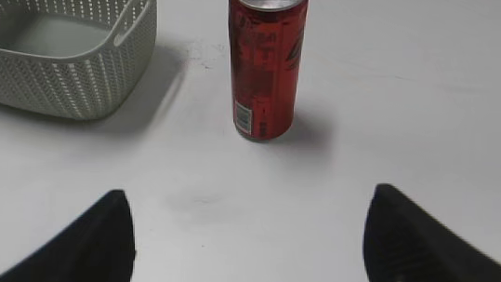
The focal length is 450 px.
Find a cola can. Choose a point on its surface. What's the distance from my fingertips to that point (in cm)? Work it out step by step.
Where the fingertips would meet: at (251, 225), depth ≈ 12.1 cm
Cola can: at (268, 52), depth ≈ 31.6 cm
Ahead = object depth - fingertip depth = 31.6 - 12.1 = 19.5 cm
Right of the fingertips ≈ 1.0 cm
Down from the fingertips ≈ -7.9 cm
Straight-line distance = sqrt(ahead^2 + right^2 + down^2) = sqrt(19.5^2 + 1.0^2 + (-7.9)^2) = 21.1 cm
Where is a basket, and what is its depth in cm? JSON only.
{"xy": [54, 27], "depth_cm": 48.8}
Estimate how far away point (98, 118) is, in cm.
40.8
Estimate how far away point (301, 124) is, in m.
0.408
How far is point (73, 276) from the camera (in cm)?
8.1
